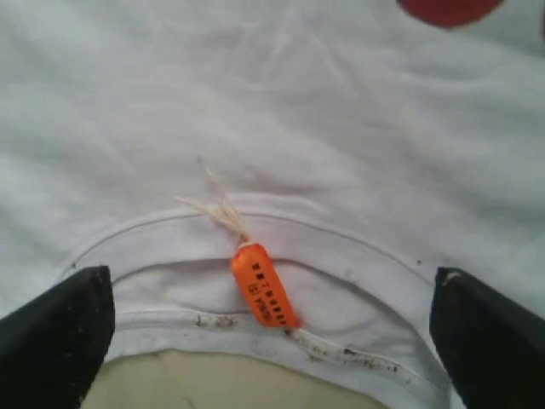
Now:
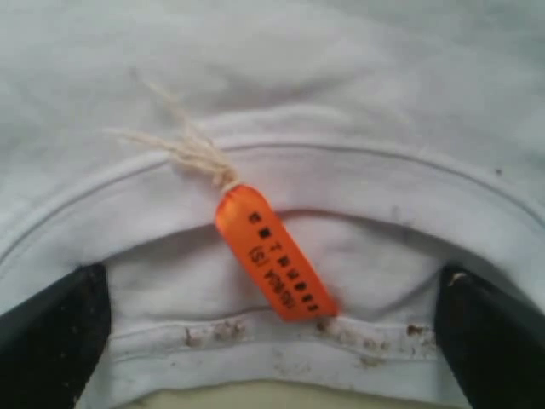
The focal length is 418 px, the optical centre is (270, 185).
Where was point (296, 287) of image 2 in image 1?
[274, 309]
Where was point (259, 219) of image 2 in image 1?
[258, 267]
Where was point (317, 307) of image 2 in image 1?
[285, 322]
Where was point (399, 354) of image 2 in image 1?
[335, 361]
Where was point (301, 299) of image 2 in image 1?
[276, 317]
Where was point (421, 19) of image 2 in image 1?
[385, 164]
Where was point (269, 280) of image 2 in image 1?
[257, 304]
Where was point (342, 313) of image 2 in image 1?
[302, 328]
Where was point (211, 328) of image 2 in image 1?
[215, 318]
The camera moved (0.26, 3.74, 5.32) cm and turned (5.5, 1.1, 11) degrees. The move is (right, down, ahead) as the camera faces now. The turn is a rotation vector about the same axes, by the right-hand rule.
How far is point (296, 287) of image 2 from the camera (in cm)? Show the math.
Match in image 1: (274, 309)
Lens distortion: small
Without the rotation = (274, 309) rotated by (-5.5, -1.1, -11) degrees = (294, 351)
Parallax in y = 351 - 287 = 64 px
Pixels from centre = 351 - 185 = 166 px
Depth = (focal length * move down - pixels from centre * move ahead) / parallax = (418 * 3.74 - 166 * 5.32) / 64 = (1563.32 - 883.12) / 64 = 680.2 / 64 = 10.6 cm
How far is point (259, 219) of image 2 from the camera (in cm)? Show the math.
Match in image 1: (258, 267)
Lens distortion: small
Without the rotation = (258, 267) rotated by (-5.5, -1.1, -11) degrees = (270, 311)
Parallax in y = 311 - 219 = 92 px
Pixels from centre = 311 - 185 = 126 px
Depth = (focal length * move down - pixels from centre * move ahead) / parallax = (418 * 3.74 - 126 * 5.32) / 92 = (1563.32 - 670.32) / 92 = 893 / 92 = 9.7 cm
